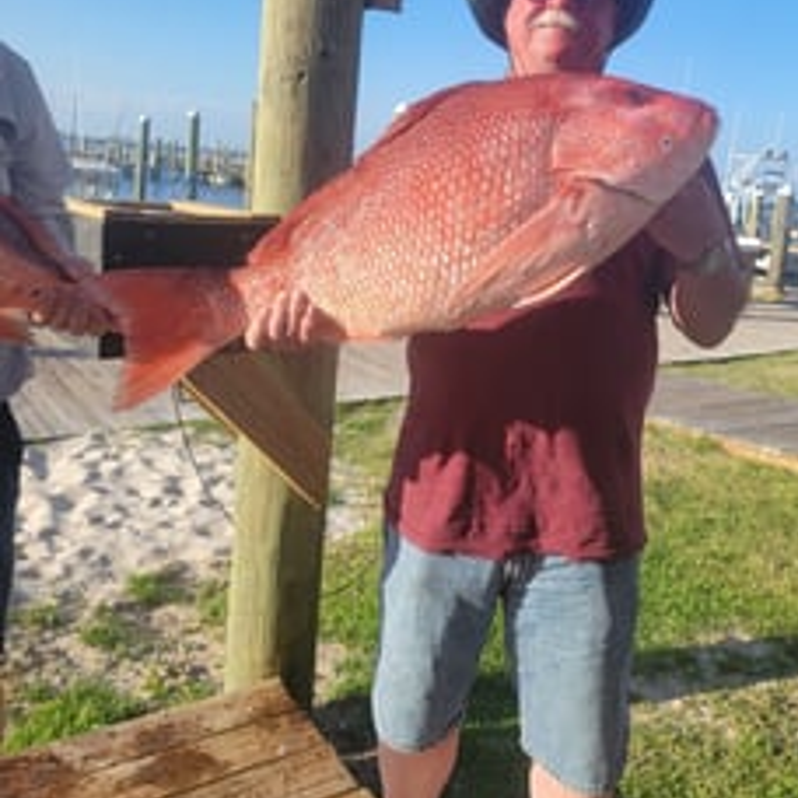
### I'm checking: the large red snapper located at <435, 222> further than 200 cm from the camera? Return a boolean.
false

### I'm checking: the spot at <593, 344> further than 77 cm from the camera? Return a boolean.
true

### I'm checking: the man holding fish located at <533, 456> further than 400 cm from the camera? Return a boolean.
false

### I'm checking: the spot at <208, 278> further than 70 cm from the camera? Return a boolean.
true

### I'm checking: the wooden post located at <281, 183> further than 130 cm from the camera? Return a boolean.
true

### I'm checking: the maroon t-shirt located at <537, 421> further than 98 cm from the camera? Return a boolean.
true

